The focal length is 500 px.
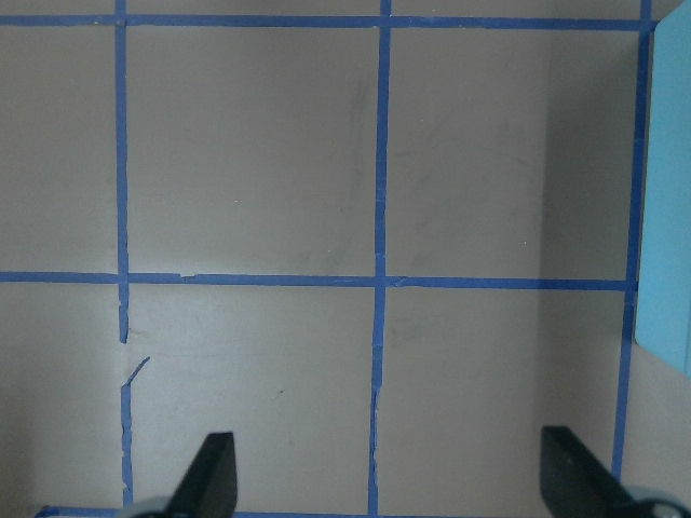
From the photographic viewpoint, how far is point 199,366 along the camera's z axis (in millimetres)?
492

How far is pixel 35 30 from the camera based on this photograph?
1.517 ft

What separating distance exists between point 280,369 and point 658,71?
44.9 cm

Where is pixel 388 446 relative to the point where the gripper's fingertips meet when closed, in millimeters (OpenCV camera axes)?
(25, 131, 339)

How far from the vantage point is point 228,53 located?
1.521 feet

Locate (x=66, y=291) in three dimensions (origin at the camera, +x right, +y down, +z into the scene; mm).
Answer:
(-278, 35, 485)

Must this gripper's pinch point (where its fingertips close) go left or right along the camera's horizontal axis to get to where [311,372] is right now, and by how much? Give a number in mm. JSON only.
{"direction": "left", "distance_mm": 51}

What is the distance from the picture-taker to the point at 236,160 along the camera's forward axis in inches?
18.61

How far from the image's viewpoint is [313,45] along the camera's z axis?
463 millimetres

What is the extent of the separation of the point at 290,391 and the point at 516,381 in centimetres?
22.3

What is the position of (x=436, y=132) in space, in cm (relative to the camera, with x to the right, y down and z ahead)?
(8.0, -11.6, 46.9)

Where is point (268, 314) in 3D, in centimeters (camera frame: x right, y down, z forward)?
(-8.2, 5.8, 48.7)

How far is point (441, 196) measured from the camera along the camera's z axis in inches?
18.70

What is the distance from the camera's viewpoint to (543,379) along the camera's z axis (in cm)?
49.1

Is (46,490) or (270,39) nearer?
(270,39)

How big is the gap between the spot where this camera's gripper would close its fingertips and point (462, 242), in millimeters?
341

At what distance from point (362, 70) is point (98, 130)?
0.835 ft

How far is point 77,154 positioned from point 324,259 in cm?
25.5

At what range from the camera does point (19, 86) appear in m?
0.467

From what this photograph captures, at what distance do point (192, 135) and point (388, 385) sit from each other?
1.004ft

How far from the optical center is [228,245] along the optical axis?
0.481 metres

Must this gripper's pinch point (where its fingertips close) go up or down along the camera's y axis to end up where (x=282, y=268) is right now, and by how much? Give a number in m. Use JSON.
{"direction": "up", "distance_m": 0.048}

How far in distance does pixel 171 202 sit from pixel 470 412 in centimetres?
35.7

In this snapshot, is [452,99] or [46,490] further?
[46,490]

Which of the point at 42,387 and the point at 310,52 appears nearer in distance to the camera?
the point at 310,52
